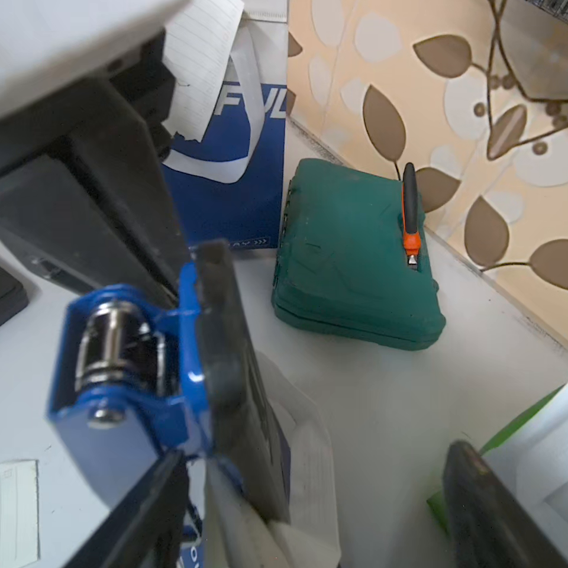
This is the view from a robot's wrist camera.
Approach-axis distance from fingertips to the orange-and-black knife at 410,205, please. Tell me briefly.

The orange-and-black knife at 410,205: 41.1cm.

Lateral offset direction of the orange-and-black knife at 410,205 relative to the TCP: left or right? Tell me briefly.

From what I can see, right.

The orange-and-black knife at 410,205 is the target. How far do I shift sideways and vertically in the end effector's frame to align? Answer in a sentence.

It's 12.7cm to the right and 9.4cm down.

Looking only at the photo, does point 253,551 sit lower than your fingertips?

Yes.

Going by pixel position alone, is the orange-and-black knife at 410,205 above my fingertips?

Yes.

